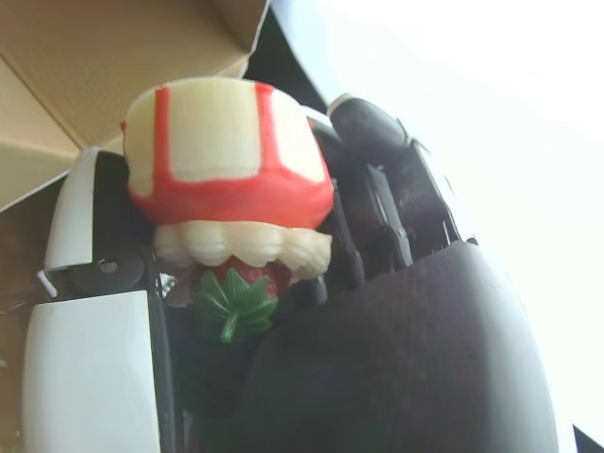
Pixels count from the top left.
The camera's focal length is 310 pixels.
Measured in 3D, the distance from the spot at (236, 40) to the spot at (72, 92) is 12 cm.
Looking through the camera, the spot at (87, 123) is about 20 cm away.
In camera coordinates, the spot at (72, 92) has a depth of 20 cm.
Going straight from the spot at (167, 69) to the spot at (87, 123) covers 7 cm.
By my estimate, the spot at (25, 25) is 19 cm from the camera.
Going straight from the spot at (103, 20) to the spot at (25, 25) covers 4 cm.
